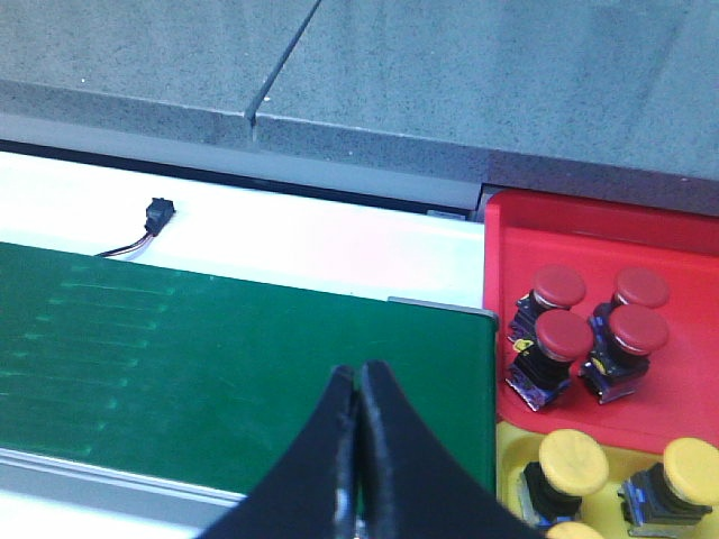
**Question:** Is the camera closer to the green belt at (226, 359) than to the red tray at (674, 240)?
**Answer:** yes

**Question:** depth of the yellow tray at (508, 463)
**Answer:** 37.4 centimetres from the camera.

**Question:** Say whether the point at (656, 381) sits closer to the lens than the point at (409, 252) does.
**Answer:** yes

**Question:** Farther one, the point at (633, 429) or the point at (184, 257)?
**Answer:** The point at (184, 257) is further.

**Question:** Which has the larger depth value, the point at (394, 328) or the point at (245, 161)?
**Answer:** The point at (245, 161), by depth.

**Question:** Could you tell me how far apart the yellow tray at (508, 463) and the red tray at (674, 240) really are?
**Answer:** My estimate is 29.0 centimetres.

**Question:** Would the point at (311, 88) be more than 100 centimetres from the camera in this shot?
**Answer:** no

